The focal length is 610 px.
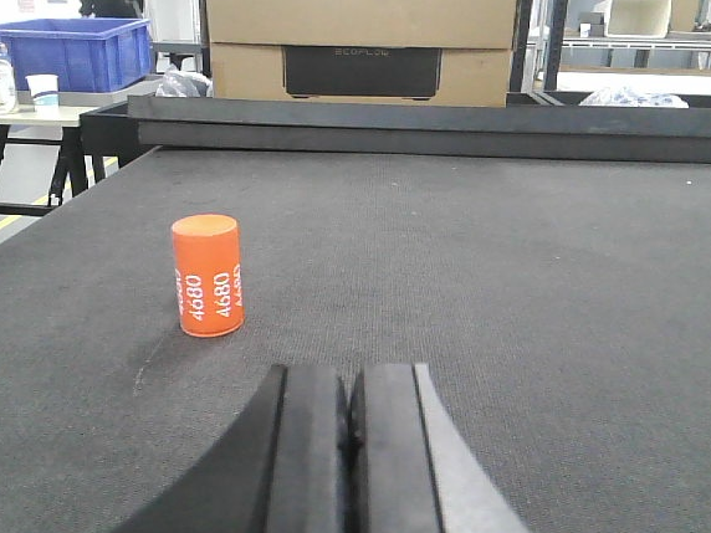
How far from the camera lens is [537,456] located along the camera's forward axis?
34.1 cm

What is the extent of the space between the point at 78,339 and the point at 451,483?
41.4 cm

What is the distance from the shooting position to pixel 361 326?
1.513ft

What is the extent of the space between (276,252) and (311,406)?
0.499 meters

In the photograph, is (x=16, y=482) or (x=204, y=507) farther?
(x=16, y=482)

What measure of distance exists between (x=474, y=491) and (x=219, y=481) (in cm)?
3.2

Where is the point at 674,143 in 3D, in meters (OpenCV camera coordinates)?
(0.474, -0.184, 0.929)

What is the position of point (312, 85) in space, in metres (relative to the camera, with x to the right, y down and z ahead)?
(-0.065, -0.279, 0.935)

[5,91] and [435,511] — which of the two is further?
[5,91]

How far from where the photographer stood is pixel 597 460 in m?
0.341

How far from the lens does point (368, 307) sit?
0.489 meters

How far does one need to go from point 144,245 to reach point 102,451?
0.996 feet

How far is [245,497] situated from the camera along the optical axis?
3.03 inches

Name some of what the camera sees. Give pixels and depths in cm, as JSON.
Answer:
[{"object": "orange can", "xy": [208, 276], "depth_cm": 41.8}]

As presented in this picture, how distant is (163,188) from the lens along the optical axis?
0.777 m

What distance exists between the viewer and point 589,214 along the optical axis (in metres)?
0.714

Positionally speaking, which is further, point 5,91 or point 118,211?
point 5,91

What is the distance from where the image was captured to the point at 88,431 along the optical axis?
1.138 feet
